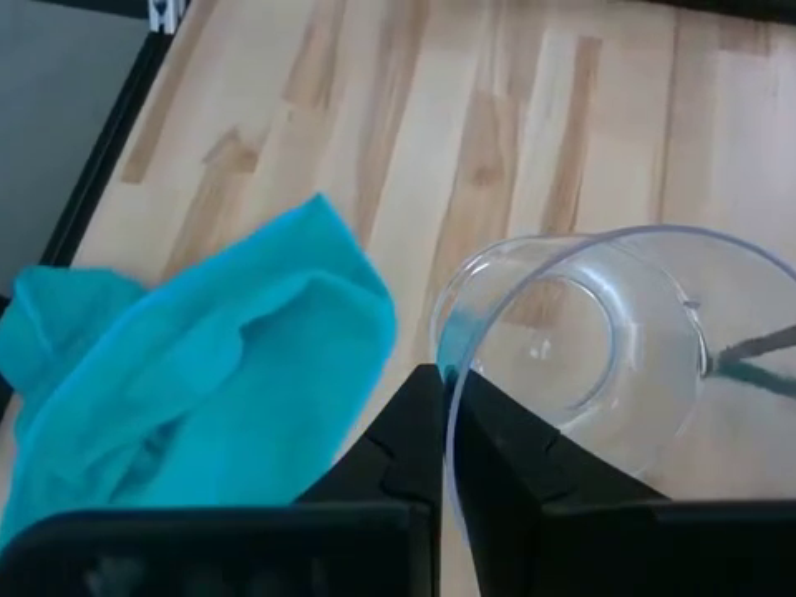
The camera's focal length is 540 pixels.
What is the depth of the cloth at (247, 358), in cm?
31.5
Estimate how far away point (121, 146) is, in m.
0.38
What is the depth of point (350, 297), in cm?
32.3
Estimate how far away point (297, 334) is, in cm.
32.7
